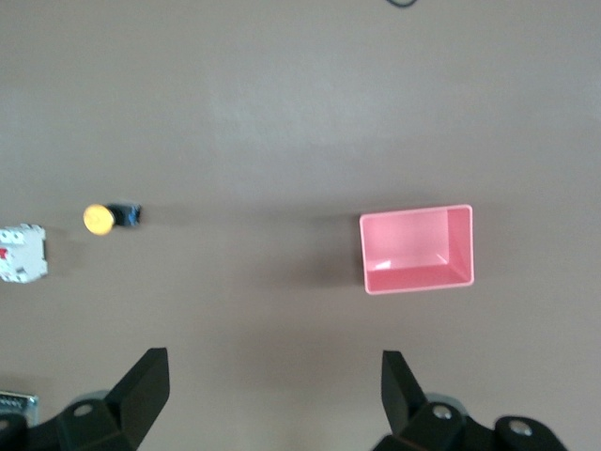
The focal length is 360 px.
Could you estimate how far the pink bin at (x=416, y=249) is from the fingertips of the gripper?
Approx. 42.2 cm.
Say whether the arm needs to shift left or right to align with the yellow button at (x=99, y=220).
Left.
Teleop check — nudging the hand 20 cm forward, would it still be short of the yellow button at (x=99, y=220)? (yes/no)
Yes.
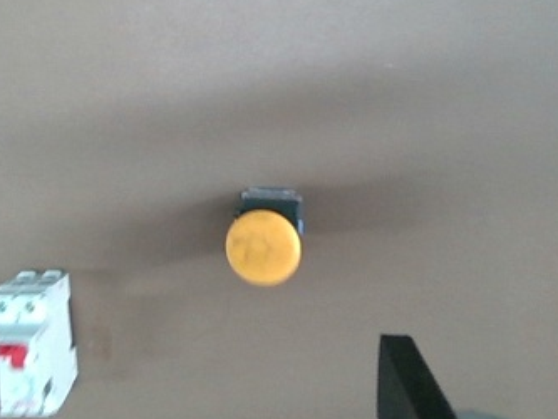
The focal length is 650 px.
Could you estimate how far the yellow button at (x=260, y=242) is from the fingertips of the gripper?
Approx. 17.5 cm.
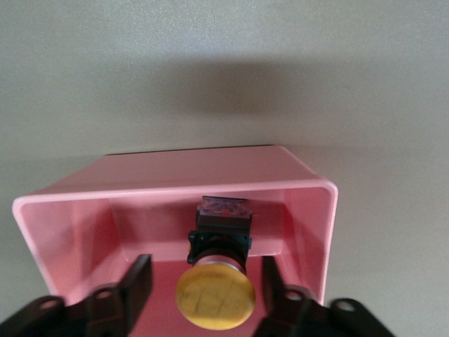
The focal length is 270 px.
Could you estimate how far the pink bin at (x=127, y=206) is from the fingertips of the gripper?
Approx. 7.7 cm.
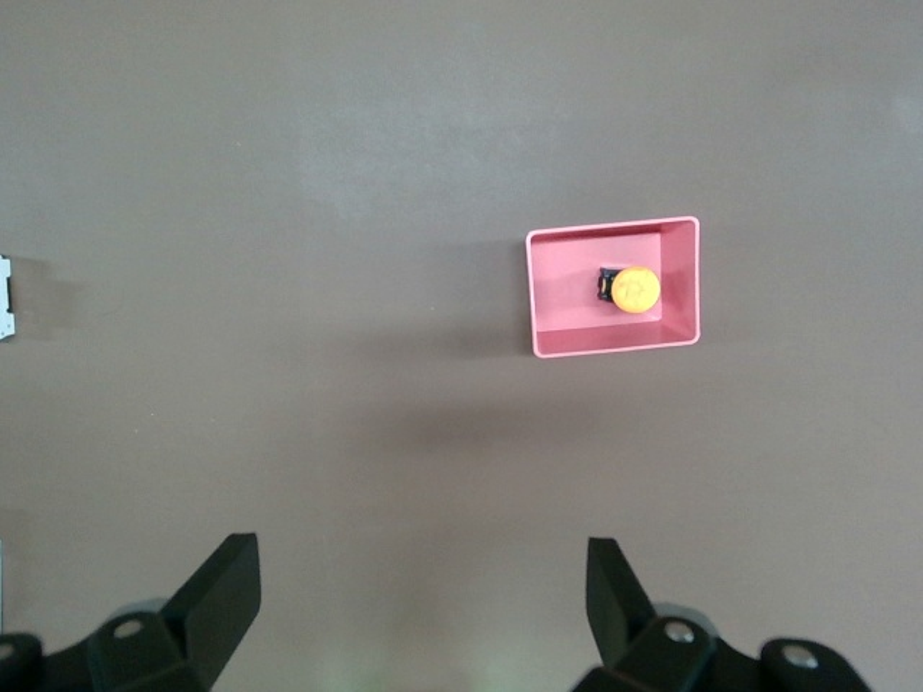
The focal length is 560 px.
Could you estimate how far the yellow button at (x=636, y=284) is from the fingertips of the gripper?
Approx. 34.8 cm.
